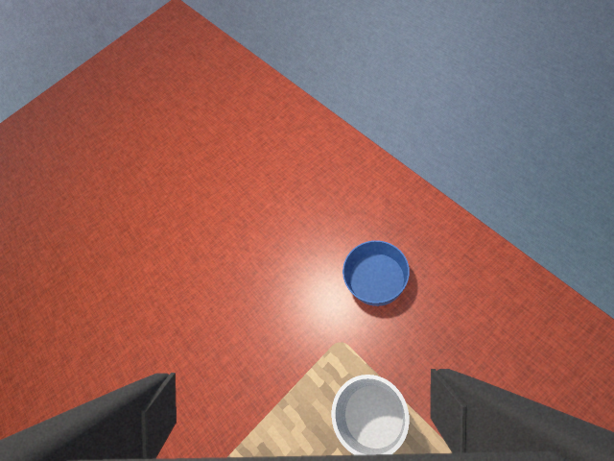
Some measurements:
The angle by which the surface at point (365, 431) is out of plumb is 90°.
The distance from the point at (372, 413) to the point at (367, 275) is 153 millimetres.
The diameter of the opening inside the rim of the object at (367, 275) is 72 millimetres.
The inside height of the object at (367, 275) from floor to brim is 29 millimetres.
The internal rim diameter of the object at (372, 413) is 63 millimetres.
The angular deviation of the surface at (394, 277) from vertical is 90°.
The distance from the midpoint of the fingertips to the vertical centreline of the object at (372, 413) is 3 millimetres.
